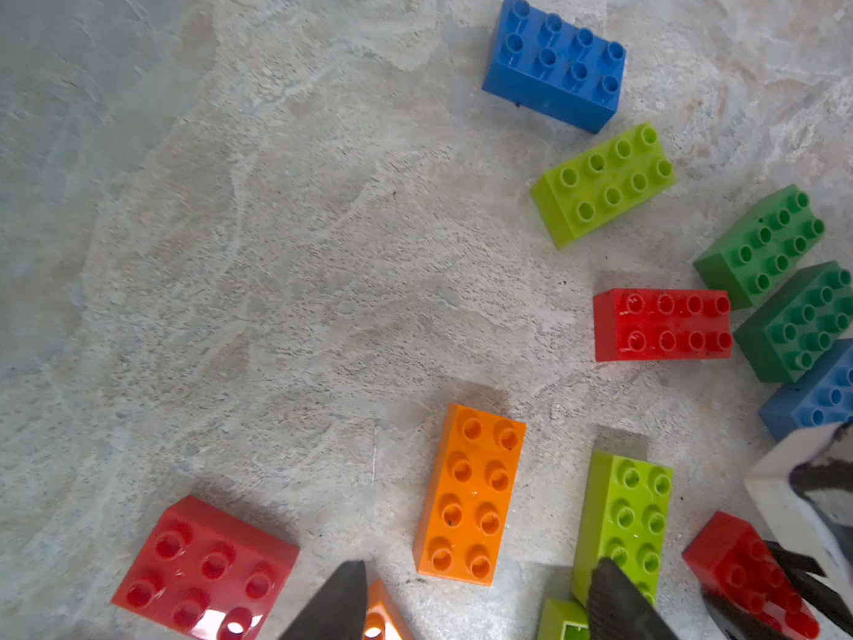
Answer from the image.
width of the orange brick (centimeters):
3.3
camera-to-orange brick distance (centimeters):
16.1
